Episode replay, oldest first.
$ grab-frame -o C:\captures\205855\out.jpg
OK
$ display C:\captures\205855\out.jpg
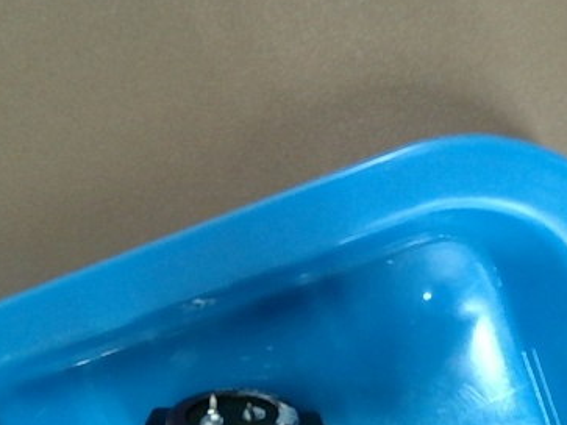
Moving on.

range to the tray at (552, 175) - 11.0 centimeters
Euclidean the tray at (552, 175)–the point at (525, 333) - 4.8 centimeters
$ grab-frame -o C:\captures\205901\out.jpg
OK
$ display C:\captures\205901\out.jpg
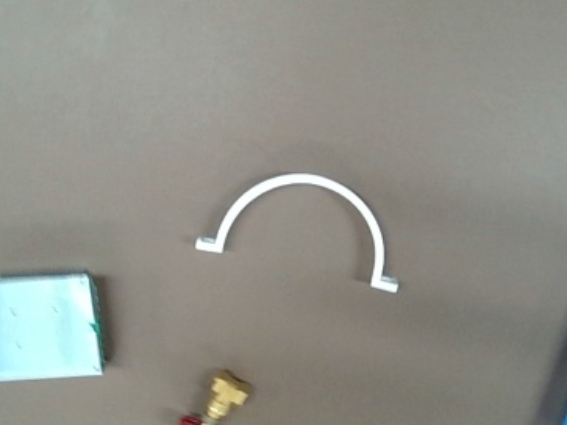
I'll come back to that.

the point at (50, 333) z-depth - 57.7 centimeters
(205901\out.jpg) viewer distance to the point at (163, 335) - 61.5 centimeters
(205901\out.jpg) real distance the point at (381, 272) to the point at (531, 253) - 15.5 centimeters
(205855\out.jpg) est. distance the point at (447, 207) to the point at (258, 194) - 5.2 centimeters
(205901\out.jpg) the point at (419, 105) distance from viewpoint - 58.1 centimeters
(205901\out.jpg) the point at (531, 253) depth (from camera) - 60.4 centimeters
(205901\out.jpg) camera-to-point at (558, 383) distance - 62.5 centimeters
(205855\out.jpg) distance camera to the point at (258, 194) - 14.9 centimeters
